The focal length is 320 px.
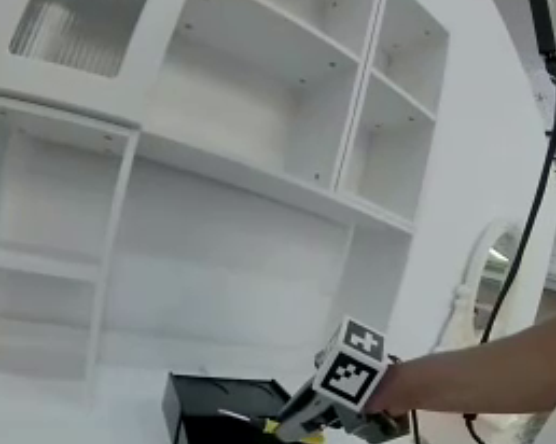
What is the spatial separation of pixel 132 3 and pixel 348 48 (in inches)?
18.74

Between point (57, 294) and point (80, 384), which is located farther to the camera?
point (57, 294)

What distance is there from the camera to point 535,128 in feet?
5.39

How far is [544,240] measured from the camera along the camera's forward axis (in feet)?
5.88

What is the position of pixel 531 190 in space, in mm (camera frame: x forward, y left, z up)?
(1631, -1456, 239)

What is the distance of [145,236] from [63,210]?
7.46 inches

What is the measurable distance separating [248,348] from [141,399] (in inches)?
13.99

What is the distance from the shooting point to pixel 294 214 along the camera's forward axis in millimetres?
907

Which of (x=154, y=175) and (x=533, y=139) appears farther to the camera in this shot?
(x=533, y=139)

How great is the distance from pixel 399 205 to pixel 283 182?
1.257 feet

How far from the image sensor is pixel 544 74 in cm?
287.0

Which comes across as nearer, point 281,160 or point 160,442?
point 160,442

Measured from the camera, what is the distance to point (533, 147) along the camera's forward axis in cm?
162.8

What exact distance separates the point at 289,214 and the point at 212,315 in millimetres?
345

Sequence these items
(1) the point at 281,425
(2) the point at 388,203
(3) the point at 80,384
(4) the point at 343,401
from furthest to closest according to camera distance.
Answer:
(2) the point at 388,203
(3) the point at 80,384
(1) the point at 281,425
(4) the point at 343,401

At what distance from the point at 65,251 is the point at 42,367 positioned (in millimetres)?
256

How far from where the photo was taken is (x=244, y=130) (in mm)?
817

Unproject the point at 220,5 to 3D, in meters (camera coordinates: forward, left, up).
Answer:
(0.615, 0.112, 0.439)

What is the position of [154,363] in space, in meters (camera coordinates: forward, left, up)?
(0.723, 0.312, -0.341)

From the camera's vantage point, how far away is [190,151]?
1.958 ft

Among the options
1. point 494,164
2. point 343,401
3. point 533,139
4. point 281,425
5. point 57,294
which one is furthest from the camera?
point 533,139

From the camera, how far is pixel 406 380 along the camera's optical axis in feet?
1.08

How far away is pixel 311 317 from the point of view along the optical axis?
37.37 inches
